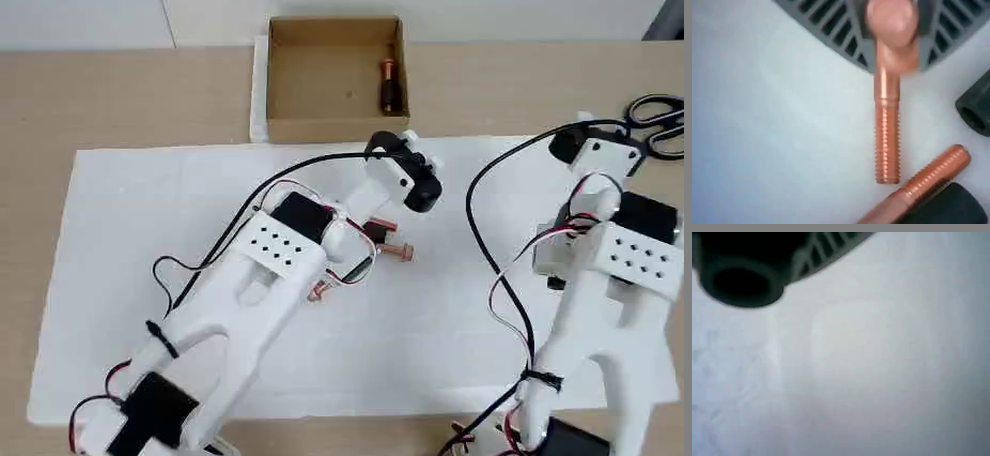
Prompt: What's the distance from my viewpoint to point (815, 335)? Reply in plain English.
Response: The depth at point (815, 335) is 0.213m.

Prompt: Camera distance of point (952, 400)? Reply in plain English.
Response: Point (952, 400) is at a depth of 0.230m.

Prompt: In the actual world, point (847, 268) is how far from point (865, 441)? Reply in plain English.
Response: The straight-line distance between point (847, 268) and point (865, 441) is 0.189m.

Prompt: Point (881, 287) is how far from the camera? Reply in plain English.
Response: Point (881, 287) is at a depth of 0.201m.

Prompt: Depth reading at point (847, 268)? Reply in plain English.
Response: From where the picture was taken, point (847, 268) is about 0.197m away.

